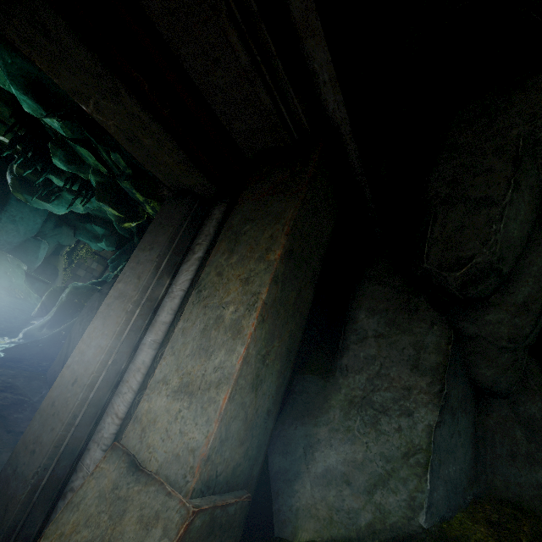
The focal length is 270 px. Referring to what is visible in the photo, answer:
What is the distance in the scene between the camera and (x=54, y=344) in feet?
29.9

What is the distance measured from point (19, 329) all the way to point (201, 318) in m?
14.0

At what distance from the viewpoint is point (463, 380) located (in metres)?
2.44

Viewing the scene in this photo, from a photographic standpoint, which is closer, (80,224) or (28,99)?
(28,99)

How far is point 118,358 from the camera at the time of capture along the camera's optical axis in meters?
2.29

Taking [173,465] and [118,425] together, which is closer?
[173,465]

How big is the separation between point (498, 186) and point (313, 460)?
8.64 feet

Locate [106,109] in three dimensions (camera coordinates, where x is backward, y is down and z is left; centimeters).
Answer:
(-215, -128, 130)

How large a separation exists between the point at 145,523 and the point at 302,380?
1.60 m

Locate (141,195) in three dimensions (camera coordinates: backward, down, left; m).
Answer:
(-13.20, -3.69, 6.33)

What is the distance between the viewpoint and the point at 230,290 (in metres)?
1.72

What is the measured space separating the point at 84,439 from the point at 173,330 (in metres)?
1.01

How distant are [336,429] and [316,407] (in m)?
0.24

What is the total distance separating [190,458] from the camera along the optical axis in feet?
4.27

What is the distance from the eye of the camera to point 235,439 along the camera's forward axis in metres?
1.46

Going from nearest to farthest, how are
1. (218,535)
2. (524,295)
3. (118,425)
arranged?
(218,535) → (118,425) → (524,295)

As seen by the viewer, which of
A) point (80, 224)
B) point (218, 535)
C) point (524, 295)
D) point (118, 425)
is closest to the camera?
point (218, 535)

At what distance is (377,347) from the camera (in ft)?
8.33

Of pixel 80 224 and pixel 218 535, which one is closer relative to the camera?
pixel 218 535

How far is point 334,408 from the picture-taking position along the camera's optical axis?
91.6 inches

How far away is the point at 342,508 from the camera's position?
1873 mm

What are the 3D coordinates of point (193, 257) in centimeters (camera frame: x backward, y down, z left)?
(-249, -12, 71)

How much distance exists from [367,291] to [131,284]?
2.38m
